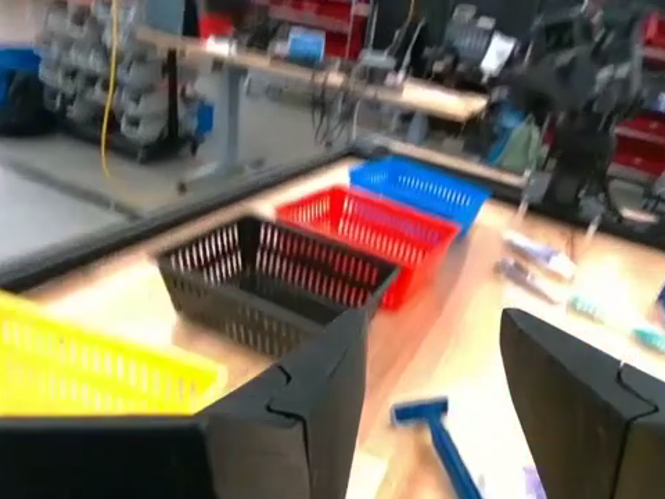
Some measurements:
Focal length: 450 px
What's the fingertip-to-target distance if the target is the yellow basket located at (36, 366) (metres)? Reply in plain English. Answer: The straight-line distance between the gripper tips and the yellow basket located at (36, 366) is 0.241 m.
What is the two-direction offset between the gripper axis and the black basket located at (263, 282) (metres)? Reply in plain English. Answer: The alignment correction needed for the black basket located at (263, 282) in gripper coordinates is 0.128 m left and 0.103 m down.
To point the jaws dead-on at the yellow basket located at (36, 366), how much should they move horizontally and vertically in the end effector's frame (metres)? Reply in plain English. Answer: The alignment correction needed for the yellow basket located at (36, 366) in the end effector's frame is 0.201 m left and 0.082 m down.
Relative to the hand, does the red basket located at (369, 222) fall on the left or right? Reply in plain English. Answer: Relative to the gripper, the red basket located at (369, 222) is on the left.
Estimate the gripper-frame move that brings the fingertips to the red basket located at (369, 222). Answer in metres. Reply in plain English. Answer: The TCP reaches the red basket located at (369, 222) after a tool-frame translation of 0.040 m left, 0.077 m down and 0.364 m forward.
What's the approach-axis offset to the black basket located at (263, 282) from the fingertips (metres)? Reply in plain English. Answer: Moving straight along its axis, the tool tip reaches the level of the black basket located at (263, 282) after 0.267 m.
